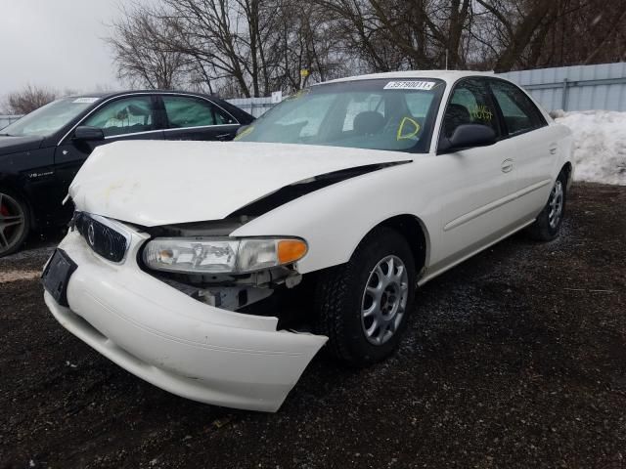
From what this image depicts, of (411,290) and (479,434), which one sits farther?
(411,290)

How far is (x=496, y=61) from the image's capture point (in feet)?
52.5

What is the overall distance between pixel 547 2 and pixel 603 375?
14.0 meters

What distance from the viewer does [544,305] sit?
3176 millimetres

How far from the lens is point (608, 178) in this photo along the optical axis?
7.39 metres

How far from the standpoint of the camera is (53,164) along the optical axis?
4445mm

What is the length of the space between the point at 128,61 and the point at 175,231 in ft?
88.4

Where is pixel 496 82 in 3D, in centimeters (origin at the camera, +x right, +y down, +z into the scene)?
(143, -118, 376)

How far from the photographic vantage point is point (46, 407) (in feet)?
7.07

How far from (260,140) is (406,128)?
101 centimetres

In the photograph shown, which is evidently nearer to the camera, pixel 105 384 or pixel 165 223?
pixel 165 223

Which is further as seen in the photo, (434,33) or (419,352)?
(434,33)

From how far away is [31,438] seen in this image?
6.44 feet

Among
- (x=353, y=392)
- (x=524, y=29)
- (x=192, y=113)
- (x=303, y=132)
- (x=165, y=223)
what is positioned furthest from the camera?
(x=524, y=29)

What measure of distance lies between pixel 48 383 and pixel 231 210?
1366 mm

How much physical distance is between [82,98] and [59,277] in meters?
3.57

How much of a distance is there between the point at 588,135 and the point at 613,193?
1896 millimetres

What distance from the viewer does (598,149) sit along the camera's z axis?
25.5 feet

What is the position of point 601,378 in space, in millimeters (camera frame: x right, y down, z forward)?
(1393, 697, 2338)

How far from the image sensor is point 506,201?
134 inches

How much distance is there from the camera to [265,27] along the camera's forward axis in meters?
22.5

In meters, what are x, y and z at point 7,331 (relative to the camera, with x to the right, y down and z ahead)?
(-1.82, 0.58, 2.87)

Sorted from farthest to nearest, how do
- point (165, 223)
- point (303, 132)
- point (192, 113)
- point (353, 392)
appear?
point (192, 113), point (303, 132), point (353, 392), point (165, 223)
